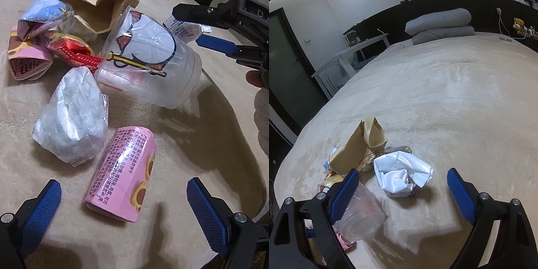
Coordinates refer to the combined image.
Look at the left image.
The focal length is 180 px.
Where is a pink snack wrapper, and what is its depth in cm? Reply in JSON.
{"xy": [123, 170], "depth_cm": 11.1}
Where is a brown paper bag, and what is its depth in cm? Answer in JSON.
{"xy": [101, 4], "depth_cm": 12.8}
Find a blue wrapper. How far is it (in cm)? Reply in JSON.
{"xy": [43, 16], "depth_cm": 11.1}
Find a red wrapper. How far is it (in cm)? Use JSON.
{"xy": [72, 52], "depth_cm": 10.2}
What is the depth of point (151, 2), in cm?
34.0
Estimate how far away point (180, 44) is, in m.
0.117
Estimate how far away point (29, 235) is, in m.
0.065
